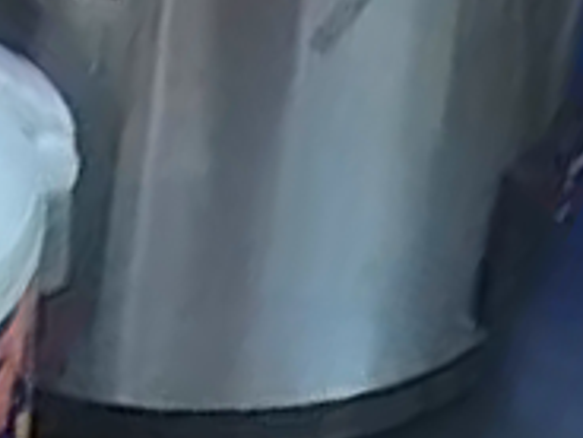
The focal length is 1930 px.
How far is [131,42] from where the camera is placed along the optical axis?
0.763 m

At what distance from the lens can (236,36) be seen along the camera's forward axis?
2.670ft

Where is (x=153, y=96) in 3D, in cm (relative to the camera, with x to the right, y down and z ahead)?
(-5.6, -5.0, 78.6)

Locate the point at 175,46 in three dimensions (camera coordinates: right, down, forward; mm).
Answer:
(-47, -70, 787)

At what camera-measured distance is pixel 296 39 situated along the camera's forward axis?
0.829 meters

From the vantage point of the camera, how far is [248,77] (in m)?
0.827

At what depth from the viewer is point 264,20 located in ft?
2.682

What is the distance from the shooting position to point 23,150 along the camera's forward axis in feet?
2.213

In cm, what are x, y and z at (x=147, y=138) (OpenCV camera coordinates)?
(-5.9, -3.4, 80.0)

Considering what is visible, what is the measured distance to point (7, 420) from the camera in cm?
65.9

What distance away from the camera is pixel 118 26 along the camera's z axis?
757 millimetres

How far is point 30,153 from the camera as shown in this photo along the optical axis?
677 millimetres
